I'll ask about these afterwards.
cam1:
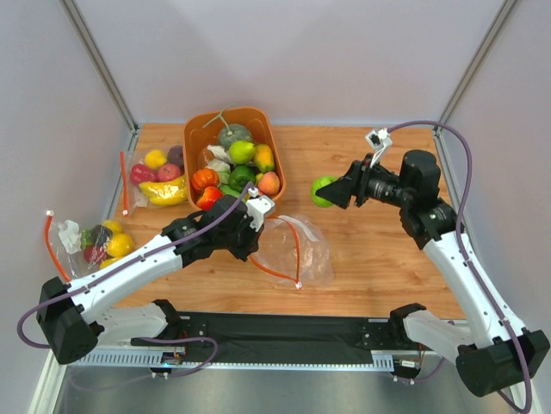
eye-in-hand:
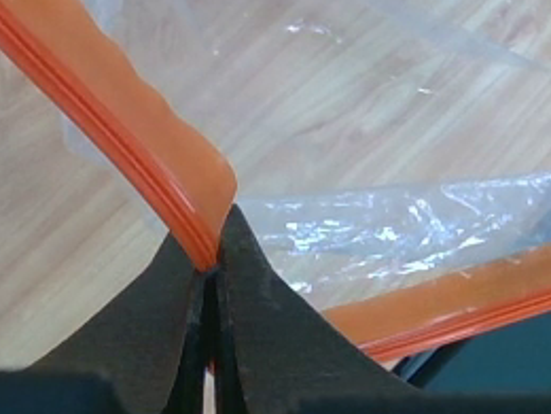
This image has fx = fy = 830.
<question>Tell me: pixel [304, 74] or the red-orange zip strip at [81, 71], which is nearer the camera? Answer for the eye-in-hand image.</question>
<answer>red-orange zip strip at [81, 71]</answer>
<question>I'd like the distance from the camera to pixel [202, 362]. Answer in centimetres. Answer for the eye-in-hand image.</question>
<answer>8.1</answer>
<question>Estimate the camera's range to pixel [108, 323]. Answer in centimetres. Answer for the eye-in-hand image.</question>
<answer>9.1</answer>
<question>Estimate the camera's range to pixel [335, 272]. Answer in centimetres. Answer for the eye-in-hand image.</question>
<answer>30.6</answer>
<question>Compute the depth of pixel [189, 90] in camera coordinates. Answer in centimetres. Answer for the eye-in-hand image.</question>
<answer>28.0</answer>
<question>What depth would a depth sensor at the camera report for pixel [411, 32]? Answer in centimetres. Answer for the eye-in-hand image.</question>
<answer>29.1</answer>
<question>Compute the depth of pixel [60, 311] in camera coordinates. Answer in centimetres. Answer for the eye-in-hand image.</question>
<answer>29.1</answer>
